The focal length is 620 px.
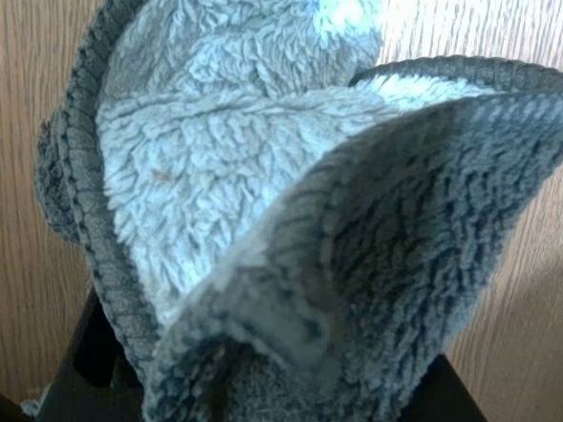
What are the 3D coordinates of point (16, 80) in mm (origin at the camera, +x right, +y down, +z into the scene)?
(-202, -99, 446)

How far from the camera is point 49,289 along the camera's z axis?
0.514 metres

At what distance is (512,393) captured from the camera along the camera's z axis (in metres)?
0.647

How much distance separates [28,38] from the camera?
1.430 ft

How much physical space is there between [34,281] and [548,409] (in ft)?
1.720

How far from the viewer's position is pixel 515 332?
2.057ft

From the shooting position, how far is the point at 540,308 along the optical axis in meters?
0.623

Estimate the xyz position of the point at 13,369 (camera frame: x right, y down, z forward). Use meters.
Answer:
(-0.248, 0.147, 0.538)

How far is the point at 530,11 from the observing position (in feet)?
1.647

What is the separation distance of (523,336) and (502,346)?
0.022 m

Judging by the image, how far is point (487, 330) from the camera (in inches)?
24.38

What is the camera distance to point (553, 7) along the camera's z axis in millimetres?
506

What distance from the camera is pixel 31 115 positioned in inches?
18.01

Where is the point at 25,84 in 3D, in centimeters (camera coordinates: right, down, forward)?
(-19.6, -9.7, 44.8)

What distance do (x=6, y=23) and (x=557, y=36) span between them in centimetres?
42.1

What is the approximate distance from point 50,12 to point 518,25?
353mm
